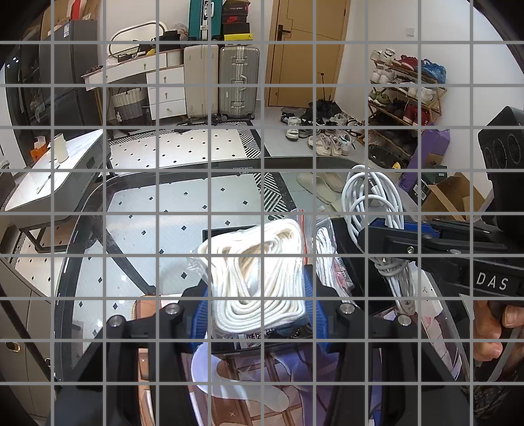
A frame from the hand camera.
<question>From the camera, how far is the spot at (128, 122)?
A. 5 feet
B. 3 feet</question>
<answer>A. 5 feet</answer>
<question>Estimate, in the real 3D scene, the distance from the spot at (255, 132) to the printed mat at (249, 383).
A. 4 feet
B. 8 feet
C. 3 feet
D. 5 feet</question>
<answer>D. 5 feet</answer>
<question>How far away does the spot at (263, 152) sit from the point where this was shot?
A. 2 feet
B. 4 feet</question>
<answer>B. 4 feet</answer>
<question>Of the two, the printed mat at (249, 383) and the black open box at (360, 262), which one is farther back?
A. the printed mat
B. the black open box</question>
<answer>B. the black open box</answer>
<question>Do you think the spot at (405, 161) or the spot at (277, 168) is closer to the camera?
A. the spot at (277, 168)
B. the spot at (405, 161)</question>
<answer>A. the spot at (277, 168)</answer>
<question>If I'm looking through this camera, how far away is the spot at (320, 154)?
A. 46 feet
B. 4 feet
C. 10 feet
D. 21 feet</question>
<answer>B. 4 feet</answer>
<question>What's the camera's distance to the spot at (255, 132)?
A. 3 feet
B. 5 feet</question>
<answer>B. 5 feet</answer>
